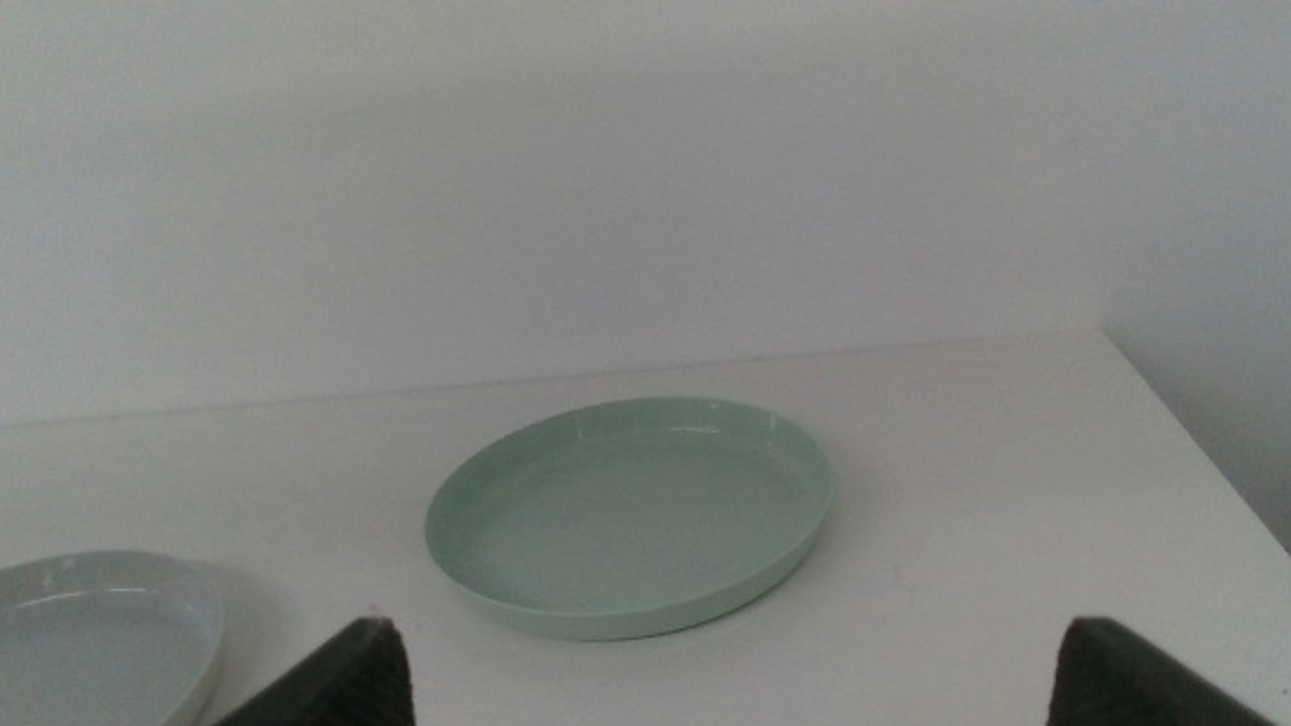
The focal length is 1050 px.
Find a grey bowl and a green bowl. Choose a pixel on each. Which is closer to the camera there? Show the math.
Grey bowl: pixel (47, 652), depth ≈ 44.4 cm
Green bowl: pixel (631, 513), depth ≈ 48.9 cm
Comparison: 44.4 < 48.9
Closer: grey bowl
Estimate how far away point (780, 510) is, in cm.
47.4
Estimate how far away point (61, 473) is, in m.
0.604
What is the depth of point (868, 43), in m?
0.553
